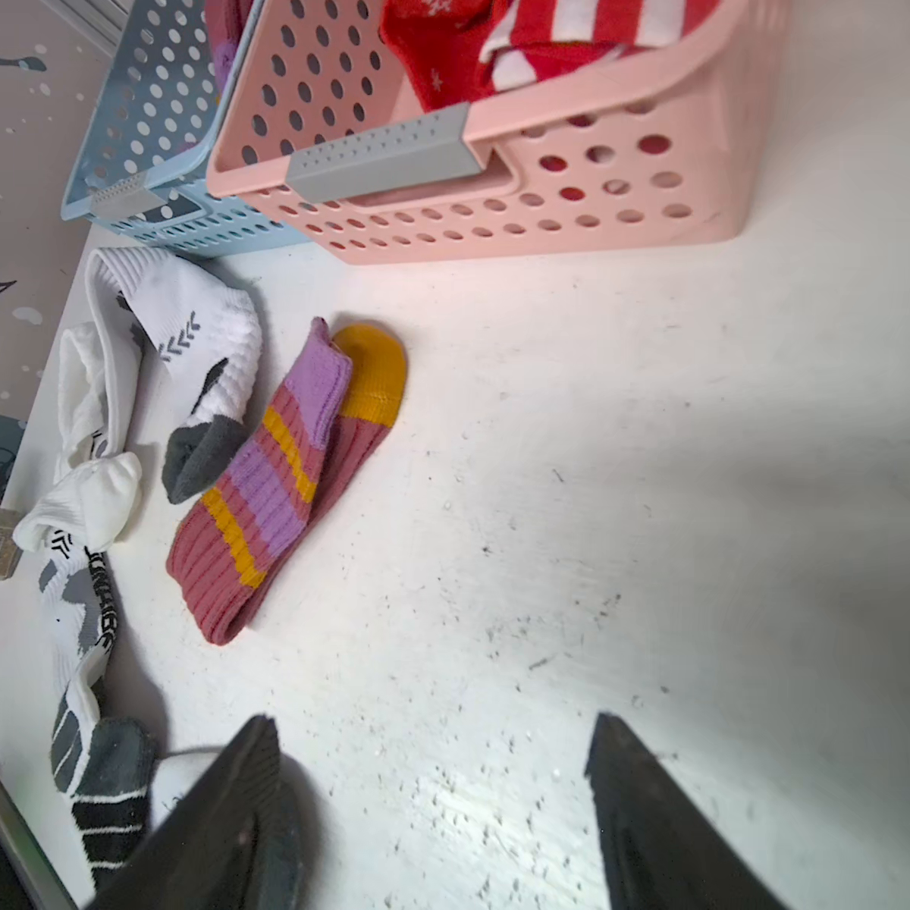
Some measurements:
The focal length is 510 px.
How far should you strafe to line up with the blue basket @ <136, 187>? 159 mm left.
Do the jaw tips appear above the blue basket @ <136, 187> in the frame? No.
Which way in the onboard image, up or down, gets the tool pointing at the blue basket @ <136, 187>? Up.
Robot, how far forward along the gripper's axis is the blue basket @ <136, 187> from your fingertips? 237 mm.
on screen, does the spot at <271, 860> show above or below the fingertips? Below.
